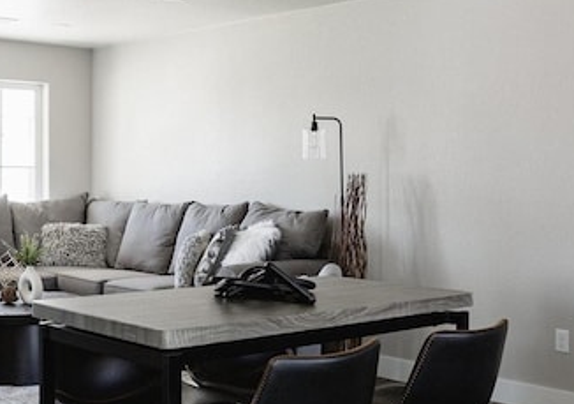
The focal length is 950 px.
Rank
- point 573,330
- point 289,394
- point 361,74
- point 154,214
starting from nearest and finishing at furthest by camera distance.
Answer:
1. point 289,394
2. point 573,330
3. point 361,74
4. point 154,214

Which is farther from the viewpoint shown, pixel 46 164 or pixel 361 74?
pixel 46 164

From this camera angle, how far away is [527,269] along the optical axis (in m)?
5.34

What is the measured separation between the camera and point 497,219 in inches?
215

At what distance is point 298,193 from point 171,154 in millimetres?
1504

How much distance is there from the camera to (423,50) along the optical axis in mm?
5796

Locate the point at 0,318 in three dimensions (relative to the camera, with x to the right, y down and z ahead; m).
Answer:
(-1.60, 0.65, 5.14)

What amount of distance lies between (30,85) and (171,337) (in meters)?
6.50

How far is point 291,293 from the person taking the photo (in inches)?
109

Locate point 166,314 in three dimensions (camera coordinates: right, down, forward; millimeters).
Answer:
(-317, 296, 2464)

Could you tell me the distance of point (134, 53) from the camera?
8004 millimetres

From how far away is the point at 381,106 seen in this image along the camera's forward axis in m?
6.01

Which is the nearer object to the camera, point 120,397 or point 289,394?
point 289,394

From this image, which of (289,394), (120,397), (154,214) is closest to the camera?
(289,394)

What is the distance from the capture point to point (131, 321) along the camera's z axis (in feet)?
7.62

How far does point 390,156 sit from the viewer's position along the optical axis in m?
5.96

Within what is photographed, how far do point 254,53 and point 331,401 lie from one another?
15.8 feet

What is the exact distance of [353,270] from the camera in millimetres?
5903

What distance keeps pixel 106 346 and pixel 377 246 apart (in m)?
3.80

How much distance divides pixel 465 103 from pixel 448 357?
315 cm

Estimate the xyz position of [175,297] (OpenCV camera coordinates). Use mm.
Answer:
(-335, 285, 2814)

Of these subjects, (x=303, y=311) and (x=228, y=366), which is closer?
(x=303, y=311)

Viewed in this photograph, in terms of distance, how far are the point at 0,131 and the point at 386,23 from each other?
12.3ft
